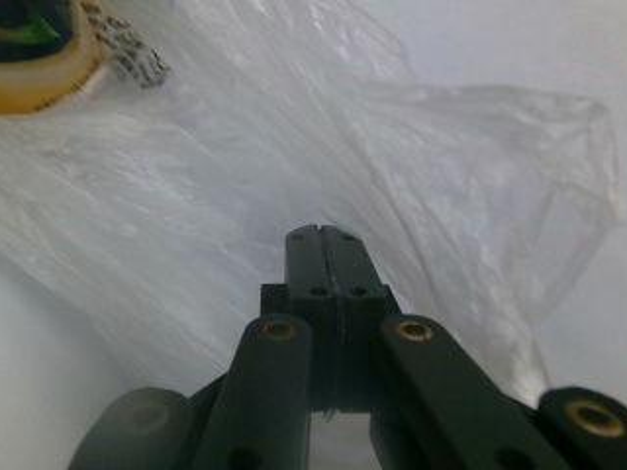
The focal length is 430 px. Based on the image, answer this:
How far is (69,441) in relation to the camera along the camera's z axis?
120 millimetres

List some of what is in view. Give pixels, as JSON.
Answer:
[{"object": "crumpled film", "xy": [191, 185]}]

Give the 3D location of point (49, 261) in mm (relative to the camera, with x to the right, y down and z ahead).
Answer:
(-82, 8, 126)

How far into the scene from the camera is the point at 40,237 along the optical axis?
12.8 cm

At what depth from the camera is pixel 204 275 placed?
138 millimetres

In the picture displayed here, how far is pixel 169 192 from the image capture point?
14.9 centimetres

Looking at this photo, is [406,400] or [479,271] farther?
[479,271]

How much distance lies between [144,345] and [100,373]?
0.046 feet

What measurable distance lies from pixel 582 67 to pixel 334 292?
19.1 cm

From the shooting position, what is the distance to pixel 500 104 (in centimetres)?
18.6

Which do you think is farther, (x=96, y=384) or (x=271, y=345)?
(x=96, y=384)

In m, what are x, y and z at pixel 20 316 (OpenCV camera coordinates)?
(-0.095, 0.027, 0.131)

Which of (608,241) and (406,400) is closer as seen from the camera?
(406,400)

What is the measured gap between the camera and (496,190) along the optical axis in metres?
0.172

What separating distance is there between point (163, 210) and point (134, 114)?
4.3 cm

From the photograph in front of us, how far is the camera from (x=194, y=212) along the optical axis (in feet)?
0.487

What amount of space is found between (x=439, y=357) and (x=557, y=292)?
11.3cm

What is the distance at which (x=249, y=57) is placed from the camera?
167 mm
